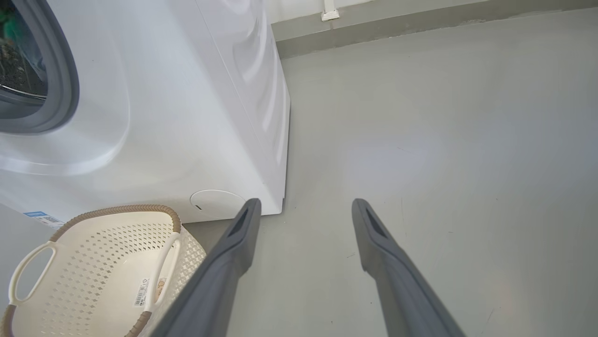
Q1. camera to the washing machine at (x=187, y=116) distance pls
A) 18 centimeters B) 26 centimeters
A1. B)

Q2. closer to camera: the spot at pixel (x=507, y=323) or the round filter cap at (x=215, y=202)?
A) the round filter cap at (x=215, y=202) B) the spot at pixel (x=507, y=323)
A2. B)

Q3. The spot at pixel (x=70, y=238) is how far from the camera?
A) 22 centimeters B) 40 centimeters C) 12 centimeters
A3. B)

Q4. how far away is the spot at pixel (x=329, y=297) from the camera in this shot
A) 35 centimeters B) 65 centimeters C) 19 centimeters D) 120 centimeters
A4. A)

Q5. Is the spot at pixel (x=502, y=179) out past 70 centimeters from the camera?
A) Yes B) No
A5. B)

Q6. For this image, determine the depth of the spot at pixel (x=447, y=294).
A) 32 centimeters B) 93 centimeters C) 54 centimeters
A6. A)

